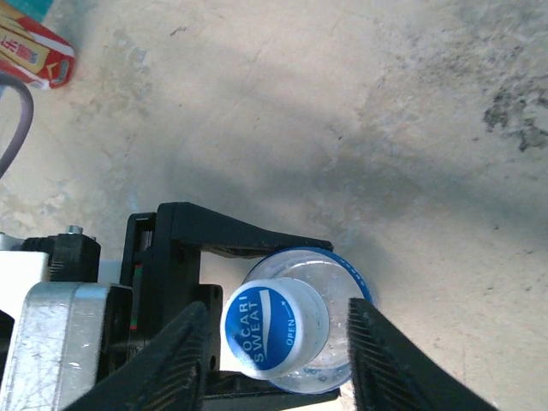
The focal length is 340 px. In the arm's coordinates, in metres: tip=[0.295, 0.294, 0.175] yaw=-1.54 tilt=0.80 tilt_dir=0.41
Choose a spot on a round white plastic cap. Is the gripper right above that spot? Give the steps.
Round white plastic cap: at (276, 329)
Going straight down, the gripper lands at: (281, 317)
Offset right in the image ≈ -0.002 m
Offset up in the image ≈ -0.003 m
Image right, in the arm's axes = (cos(yaw), sin(yaw)) = (cos(-1.54), sin(-1.54)) = (0.031, -1.000)
Image up, in the arm's axes = (-sin(yaw), cos(yaw)) = (1.000, 0.031)
Move = offset right × image right + offset up × image up = -0.002 × (0.031, -1.000) + (-0.003) × (1.000, 0.031) = (-0.003, 0.002) m
Target = tip + move = (0.295, 0.294) + (-0.003, 0.002) = (0.292, 0.296) m
Distance to move = √((-0.003)² + 0.002²) = 0.004 m
Lined up (within 0.02 m)? 0.004 < 0.02, so yes
